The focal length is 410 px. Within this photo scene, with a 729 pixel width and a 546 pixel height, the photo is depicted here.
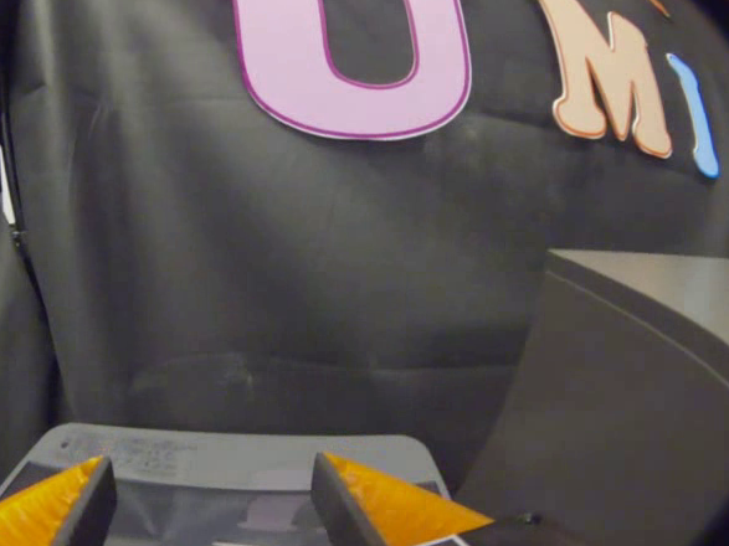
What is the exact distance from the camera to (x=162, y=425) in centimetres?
32.0

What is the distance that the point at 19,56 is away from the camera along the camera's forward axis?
0.630 feet

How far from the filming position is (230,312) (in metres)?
0.315

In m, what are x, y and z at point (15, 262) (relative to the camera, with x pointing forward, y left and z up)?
(0.252, 0.290, 0.016)

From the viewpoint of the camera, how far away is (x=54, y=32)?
189 millimetres

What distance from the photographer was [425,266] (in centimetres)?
33.7

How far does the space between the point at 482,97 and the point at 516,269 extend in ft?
0.544

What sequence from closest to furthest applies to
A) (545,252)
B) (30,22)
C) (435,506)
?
(435,506) → (30,22) → (545,252)

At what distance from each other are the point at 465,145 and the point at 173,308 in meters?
0.281

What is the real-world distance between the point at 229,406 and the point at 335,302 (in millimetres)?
146

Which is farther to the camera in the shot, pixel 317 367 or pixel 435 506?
pixel 317 367

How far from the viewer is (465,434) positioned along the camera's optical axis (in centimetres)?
39.3

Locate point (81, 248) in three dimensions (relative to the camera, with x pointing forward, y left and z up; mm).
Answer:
(257, 213, 25)

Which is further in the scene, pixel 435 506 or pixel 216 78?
pixel 216 78

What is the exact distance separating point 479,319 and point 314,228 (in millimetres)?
175

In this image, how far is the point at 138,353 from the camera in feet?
0.980

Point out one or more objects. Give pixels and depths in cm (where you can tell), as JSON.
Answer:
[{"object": "black cloth wall", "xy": [209, 307], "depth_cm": 31.0}, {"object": "small grey top-loading washing machine", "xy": [109, 444]}]

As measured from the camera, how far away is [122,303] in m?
0.284
